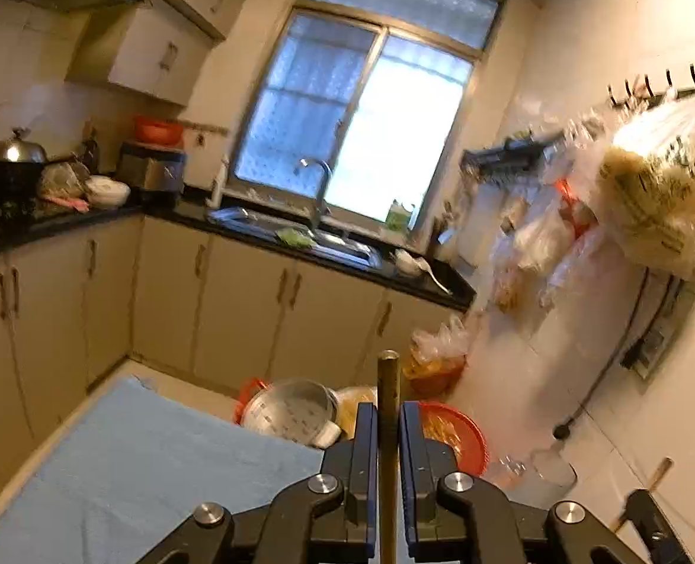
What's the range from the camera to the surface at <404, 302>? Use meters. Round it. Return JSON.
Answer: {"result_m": 1.4}
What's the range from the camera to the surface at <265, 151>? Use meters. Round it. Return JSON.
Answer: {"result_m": 1.9}
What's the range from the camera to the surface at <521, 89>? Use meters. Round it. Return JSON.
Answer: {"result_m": 1.5}
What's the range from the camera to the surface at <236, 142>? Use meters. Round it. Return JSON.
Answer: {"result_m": 1.9}
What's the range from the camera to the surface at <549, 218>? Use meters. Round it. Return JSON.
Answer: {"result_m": 0.8}
